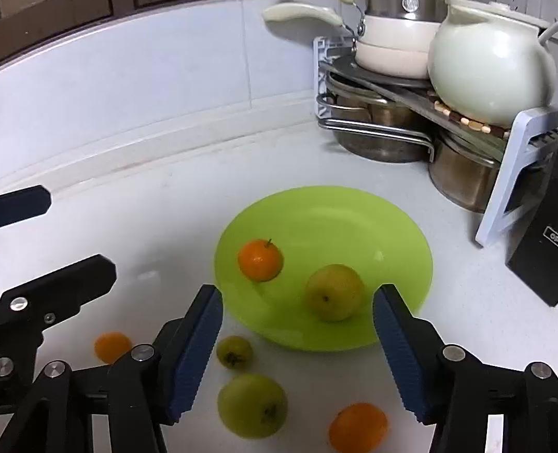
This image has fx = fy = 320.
Query: Estimate depth: the spot at pixel x=94, y=294. Report lengths in cm.
Result: 11.5
Query: camera to the spot at pixel x=362, y=311 distance pls
Report lengths in cm.
Result: 27.0
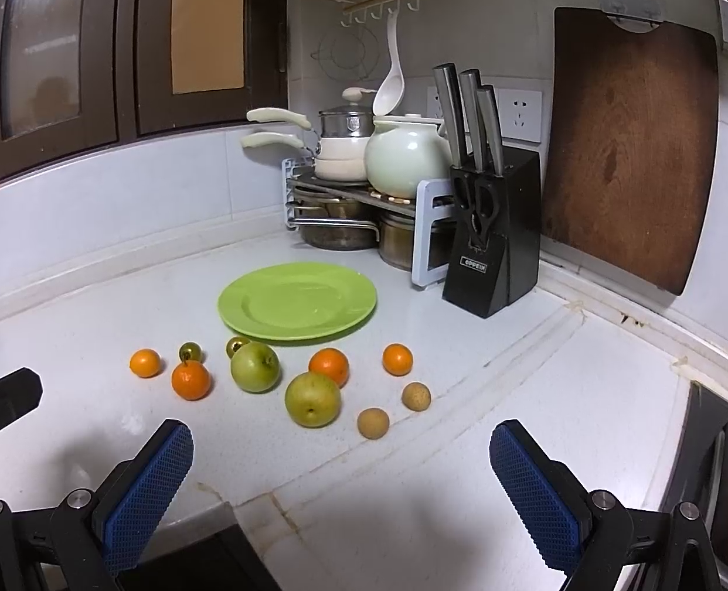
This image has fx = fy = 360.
Query: Estimate depth: the spot at pixel x=172, y=364. Report lengths in cm.
Result: 37.6
Query: camera to the spot at pixel x=106, y=225 distance pls
Report lengths in cm.
Result: 56.1
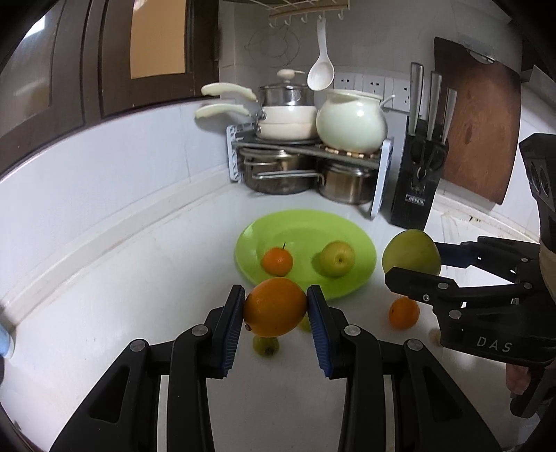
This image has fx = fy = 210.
Query: Estimate depth: the spot at pixel x=177, y=293. Report lengths in cm.
Result: 27.3
Query: camera to the spot at pixel x=221, y=362 distance pls
Report lengths in cm.
Result: 6.4
